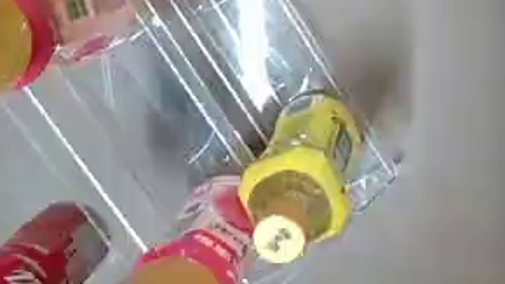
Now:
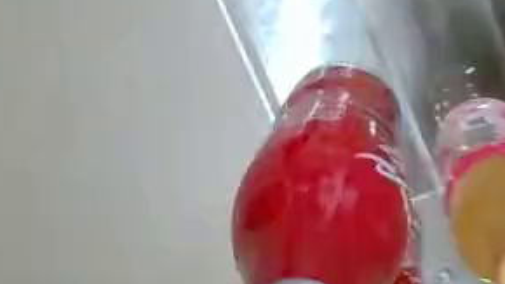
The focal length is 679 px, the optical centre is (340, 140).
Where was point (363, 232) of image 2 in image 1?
moved
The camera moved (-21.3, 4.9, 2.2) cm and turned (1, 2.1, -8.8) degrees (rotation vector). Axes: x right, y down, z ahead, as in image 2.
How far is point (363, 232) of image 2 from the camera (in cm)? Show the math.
In image 1: it moved, so can't triangulate
Depth by eye ≈ 16.7 cm
